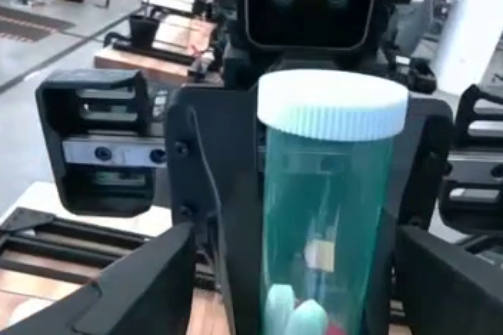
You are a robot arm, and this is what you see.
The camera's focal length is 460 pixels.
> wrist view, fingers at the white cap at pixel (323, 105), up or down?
Up
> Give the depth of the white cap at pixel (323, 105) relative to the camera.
8.0cm
